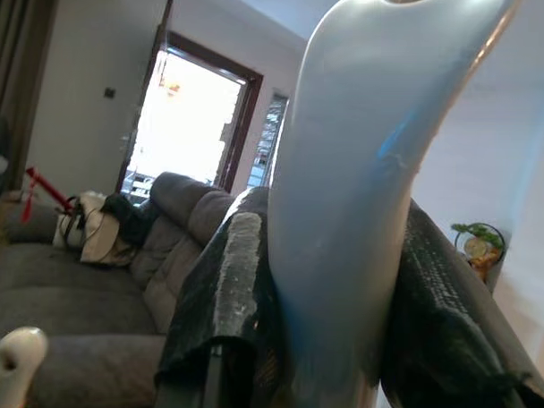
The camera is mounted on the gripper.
Q: Is the point at 67,372 more in the foreground than the point at 361,358? Return a boolean.
A: false
Q: What is the direct line distance between the point at 267,229 and the point at 67,372? Answer in a sentence.
A: The distance is about 90.7 centimeters.
Q: Which one is less deep in the scene, the point at 267,229 or the point at 75,378? Tell me briefly.
A: Closer: the point at 267,229
Q: Is the point at 337,372 less than 15 centimeters out from the lens? Return a boolean.
A: true
Q: In this picture, how far from the camera is the point at 300,353? Tell me briefly.
A: Approximately 6.3 centimeters.
Q: Distance of the point at 372,335 from the lens? Tell me briefly.
A: About 6.1 centimeters from the camera.
